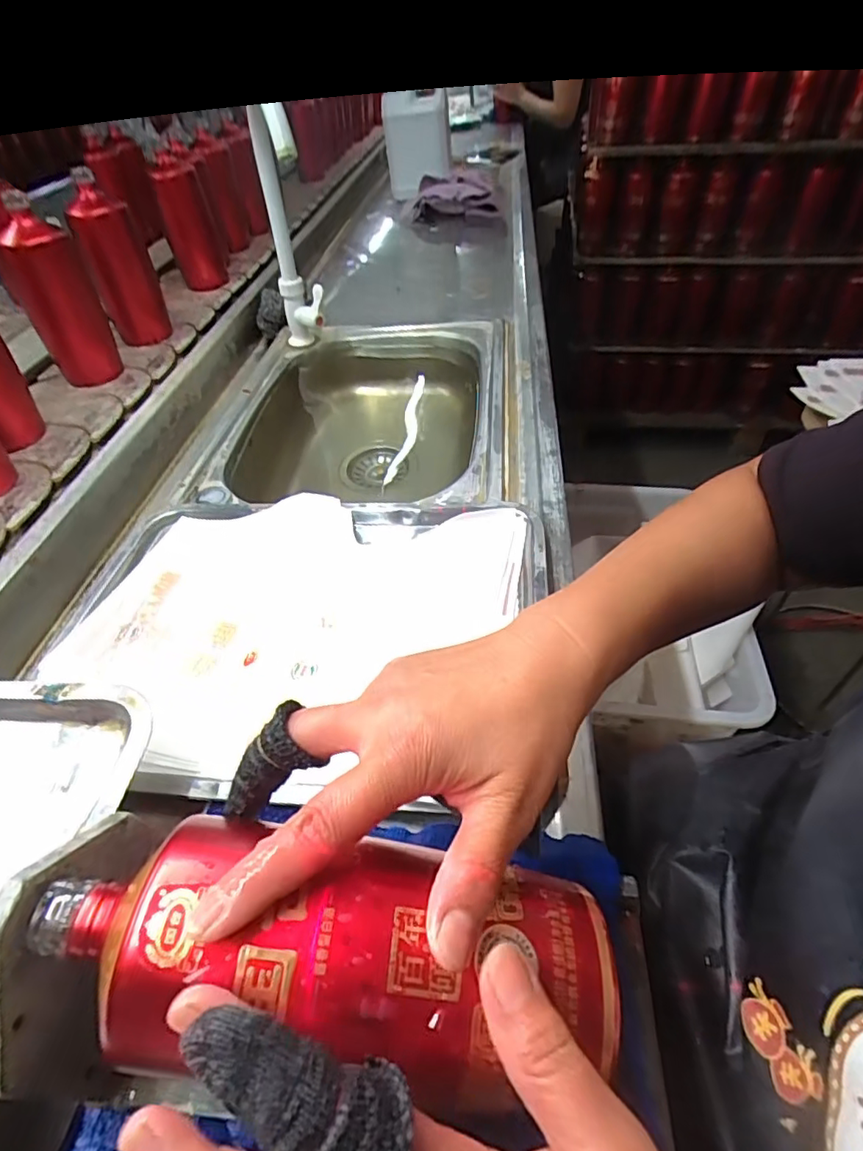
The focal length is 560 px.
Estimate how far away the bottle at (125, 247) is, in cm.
80.5
